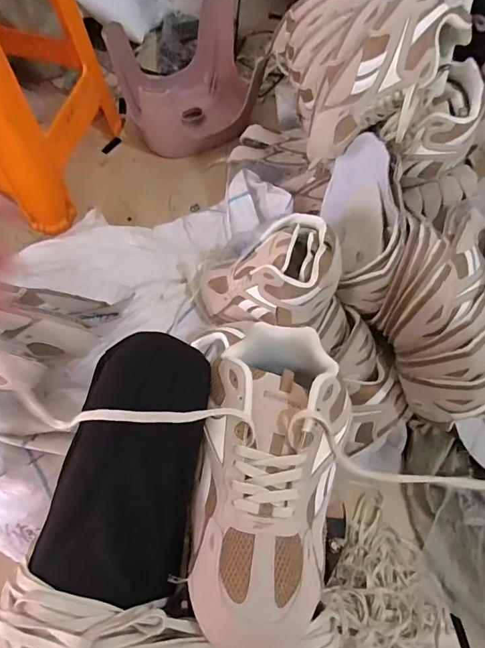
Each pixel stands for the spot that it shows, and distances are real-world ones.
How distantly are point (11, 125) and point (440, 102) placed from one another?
0.693 meters

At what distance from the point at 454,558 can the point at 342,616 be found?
0.687 ft

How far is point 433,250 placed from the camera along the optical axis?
1.998 feet

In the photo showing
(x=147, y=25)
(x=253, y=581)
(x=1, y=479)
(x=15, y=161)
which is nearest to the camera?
(x=253, y=581)

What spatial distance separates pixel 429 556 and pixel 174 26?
133.4cm

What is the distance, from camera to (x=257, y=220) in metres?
0.904

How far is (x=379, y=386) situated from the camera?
0.678 meters

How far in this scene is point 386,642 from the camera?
582 millimetres

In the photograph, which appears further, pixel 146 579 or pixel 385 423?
pixel 385 423

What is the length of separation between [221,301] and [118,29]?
660 millimetres

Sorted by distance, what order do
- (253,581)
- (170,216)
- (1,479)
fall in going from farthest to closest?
1. (170,216)
2. (1,479)
3. (253,581)

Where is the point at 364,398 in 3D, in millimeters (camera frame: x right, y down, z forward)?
(194, 121, 668)

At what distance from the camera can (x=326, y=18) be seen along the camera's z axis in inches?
27.06

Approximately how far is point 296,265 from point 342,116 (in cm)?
23.4

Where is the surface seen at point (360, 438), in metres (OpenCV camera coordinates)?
(0.193, 0.190, 0.681)

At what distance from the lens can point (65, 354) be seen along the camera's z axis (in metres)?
0.595

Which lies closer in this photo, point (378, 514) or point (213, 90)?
point (378, 514)

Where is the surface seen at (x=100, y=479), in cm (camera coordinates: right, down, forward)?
(-11.1, 12.1, 31.6)

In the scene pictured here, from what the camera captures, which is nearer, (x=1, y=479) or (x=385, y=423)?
(x=1, y=479)

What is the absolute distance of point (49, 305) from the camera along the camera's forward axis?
601 mm

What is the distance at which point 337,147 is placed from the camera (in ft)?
2.341

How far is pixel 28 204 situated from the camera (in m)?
0.850

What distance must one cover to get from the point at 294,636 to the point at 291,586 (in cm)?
3.8
